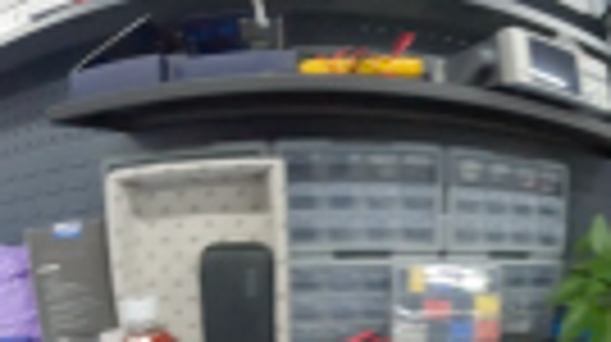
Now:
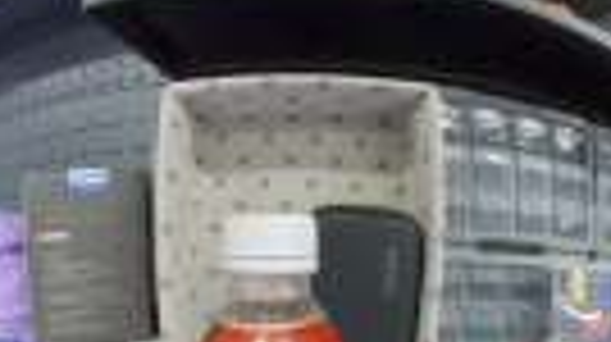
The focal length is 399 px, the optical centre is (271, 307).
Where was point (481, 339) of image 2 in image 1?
[341, 319]
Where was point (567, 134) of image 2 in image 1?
[417, 161]
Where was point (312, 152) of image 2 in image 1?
[209, 202]
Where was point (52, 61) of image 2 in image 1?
[27, 112]
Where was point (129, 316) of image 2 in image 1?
[102, 314]
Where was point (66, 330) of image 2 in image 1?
[62, 326]
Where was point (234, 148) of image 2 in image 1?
[159, 202]
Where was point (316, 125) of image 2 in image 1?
[211, 184]
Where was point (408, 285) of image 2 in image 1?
[263, 291]
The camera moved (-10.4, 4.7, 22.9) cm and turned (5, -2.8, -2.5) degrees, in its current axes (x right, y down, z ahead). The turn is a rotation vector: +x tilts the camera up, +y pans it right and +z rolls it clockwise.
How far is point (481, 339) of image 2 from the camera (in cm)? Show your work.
Match in image 1: (341, 319)
Lens distortion: too large to triangulate
Depth by eye: about 43.9 cm
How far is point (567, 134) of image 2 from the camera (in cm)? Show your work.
Match in image 1: (417, 161)
Lens distortion: too large to triangulate
Depth by eye: about 36.5 cm
